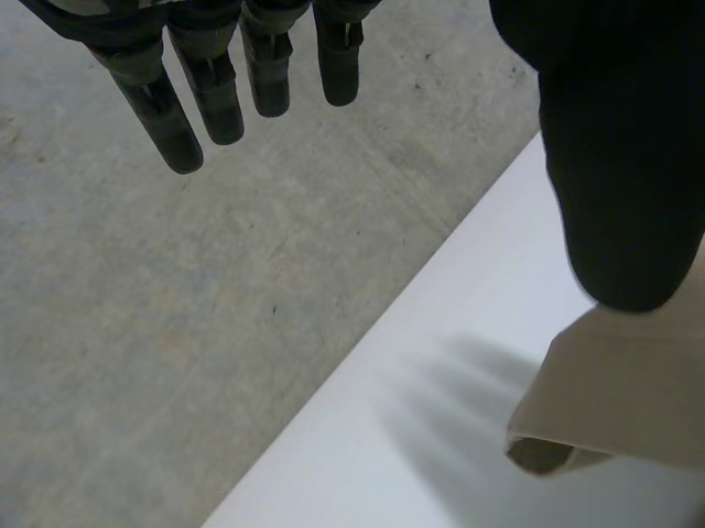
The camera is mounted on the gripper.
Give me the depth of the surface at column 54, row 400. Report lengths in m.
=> 0.438 m
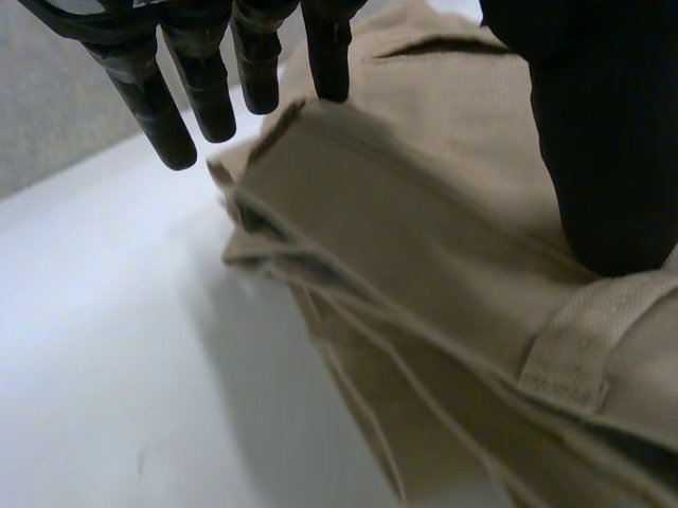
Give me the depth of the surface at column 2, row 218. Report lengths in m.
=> 0.436 m
